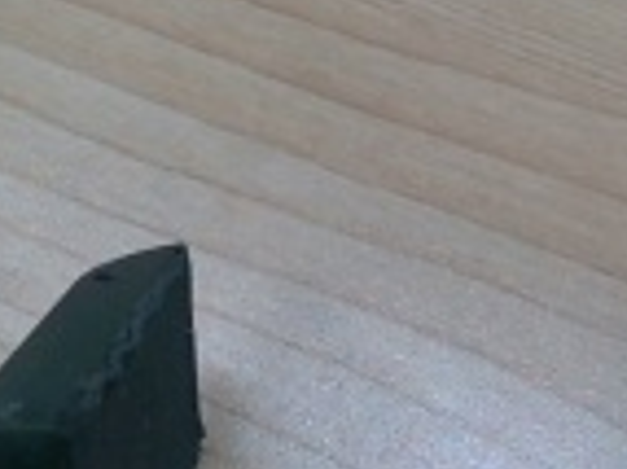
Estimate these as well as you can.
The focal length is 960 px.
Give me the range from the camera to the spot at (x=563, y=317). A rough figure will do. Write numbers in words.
eleven centimetres

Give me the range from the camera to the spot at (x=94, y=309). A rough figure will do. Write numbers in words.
eight centimetres

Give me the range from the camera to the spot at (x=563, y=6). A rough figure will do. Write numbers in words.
fourteen centimetres

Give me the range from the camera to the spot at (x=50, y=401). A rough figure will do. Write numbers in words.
seven centimetres

